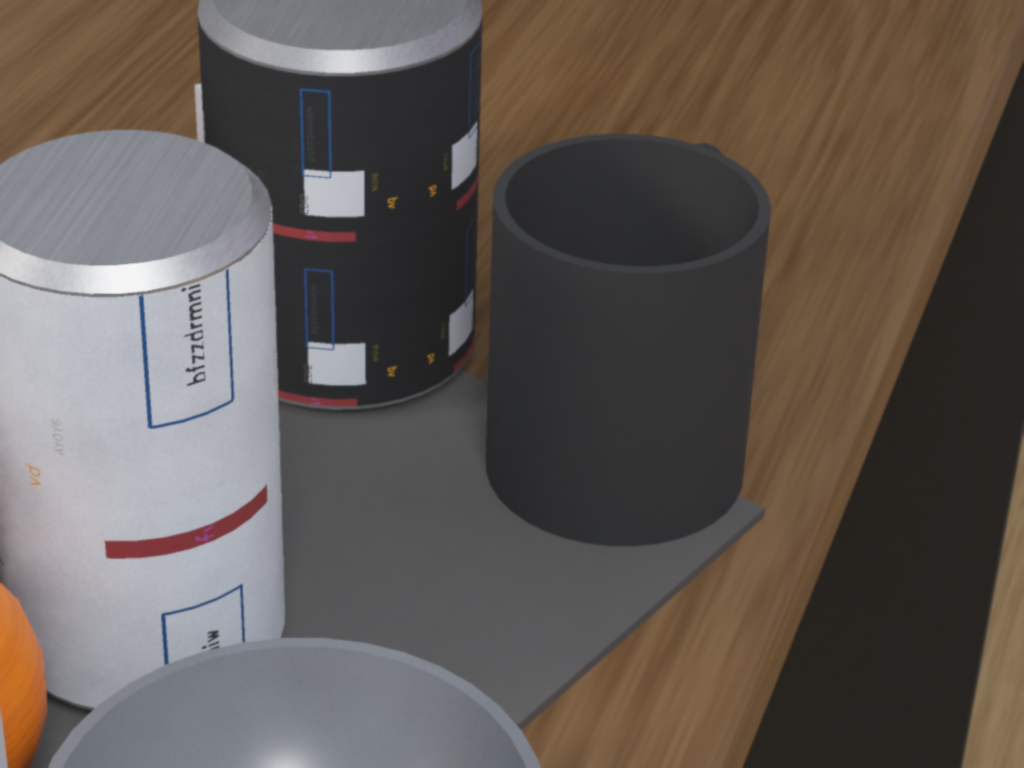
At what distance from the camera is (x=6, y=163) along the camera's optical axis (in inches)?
20.42

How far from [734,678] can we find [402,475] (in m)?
0.111

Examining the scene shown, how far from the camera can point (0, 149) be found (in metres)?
0.779

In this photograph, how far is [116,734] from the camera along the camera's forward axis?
51.1cm

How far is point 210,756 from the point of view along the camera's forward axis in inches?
20.64

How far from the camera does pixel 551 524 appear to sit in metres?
0.613

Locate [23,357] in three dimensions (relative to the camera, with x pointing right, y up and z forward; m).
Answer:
(-0.102, 0.006, 0.498)

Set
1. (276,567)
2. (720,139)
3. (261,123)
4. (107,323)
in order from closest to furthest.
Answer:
(107,323)
(276,567)
(261,123)
(720,139)

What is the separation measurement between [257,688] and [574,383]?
11.4cm

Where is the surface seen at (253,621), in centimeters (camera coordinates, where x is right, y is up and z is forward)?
(-6.0, -5.5, 55.2)

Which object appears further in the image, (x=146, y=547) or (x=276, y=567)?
(x=276, y=567)

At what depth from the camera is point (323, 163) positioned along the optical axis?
1.995ft

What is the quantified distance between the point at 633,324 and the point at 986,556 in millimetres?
775

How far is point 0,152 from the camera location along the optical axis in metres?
0.778

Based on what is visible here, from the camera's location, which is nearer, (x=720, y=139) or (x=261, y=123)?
(x=261, y=123)

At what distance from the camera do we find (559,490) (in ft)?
1.988

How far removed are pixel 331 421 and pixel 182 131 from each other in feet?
0.587
